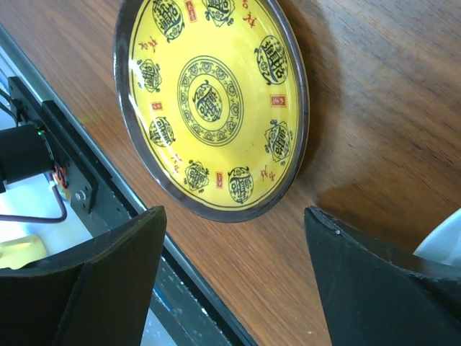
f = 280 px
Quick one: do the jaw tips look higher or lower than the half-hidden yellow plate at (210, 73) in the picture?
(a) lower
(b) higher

(a) lower

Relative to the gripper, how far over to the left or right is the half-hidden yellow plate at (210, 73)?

left by 1.4 cm

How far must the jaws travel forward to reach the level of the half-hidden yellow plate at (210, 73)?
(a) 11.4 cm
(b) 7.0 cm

(b) 7.0 cm

